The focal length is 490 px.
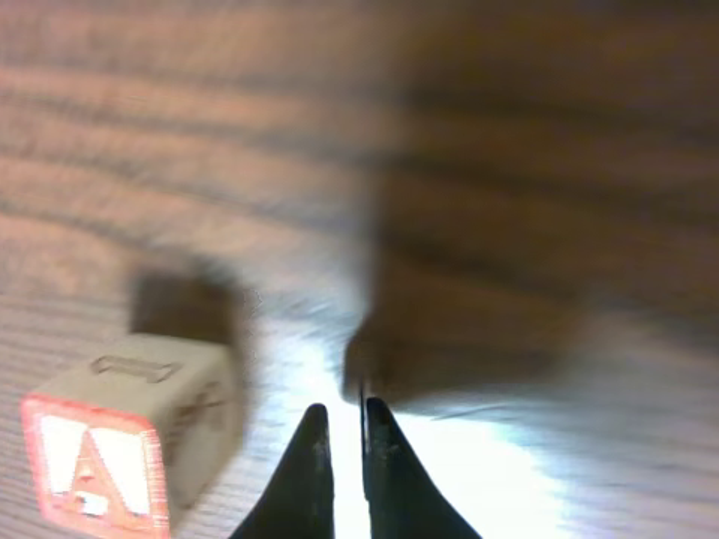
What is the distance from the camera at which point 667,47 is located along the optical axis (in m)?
0.075

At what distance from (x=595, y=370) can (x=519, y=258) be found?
25mm

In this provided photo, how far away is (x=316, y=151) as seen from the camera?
9.3 centimetres

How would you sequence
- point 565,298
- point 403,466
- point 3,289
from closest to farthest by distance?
point 403,466, point 565,298, point 3,289

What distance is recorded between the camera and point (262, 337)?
0.107m

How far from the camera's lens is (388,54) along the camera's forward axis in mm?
85

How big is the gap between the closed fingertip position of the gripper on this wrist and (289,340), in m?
0.024

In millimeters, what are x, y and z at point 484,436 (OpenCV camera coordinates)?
(25, 34, 100)

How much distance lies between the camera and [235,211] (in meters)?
0.101

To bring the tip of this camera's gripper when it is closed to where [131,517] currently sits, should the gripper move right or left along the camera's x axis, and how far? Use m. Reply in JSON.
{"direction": "left", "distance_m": 0.038}

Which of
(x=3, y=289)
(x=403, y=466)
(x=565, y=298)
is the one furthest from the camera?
(x=3, y=289)

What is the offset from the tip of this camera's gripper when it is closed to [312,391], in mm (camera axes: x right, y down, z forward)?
(-5, -7, 13)

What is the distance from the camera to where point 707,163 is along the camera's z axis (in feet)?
0.256

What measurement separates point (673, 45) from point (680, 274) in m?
0.036

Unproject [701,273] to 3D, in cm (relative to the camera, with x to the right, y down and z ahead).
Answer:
(5.6, 0.1, 8.2)

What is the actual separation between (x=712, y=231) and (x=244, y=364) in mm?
93

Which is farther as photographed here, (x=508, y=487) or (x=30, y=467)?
(x=30, y=467)

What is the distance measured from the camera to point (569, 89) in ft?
0.262

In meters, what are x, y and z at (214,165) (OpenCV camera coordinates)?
(-0.030, -0.022, 0.099)

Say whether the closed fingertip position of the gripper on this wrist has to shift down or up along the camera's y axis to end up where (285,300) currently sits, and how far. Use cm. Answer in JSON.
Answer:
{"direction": "up", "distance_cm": 2.8}

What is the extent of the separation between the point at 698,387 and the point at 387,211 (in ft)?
0.206

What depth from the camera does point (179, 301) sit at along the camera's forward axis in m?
0.110

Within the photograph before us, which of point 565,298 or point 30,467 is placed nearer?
point 565,298

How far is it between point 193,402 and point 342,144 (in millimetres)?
59

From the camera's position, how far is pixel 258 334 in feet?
0.352

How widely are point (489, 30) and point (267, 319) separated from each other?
70 millimetres

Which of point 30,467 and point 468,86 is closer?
point 468,86
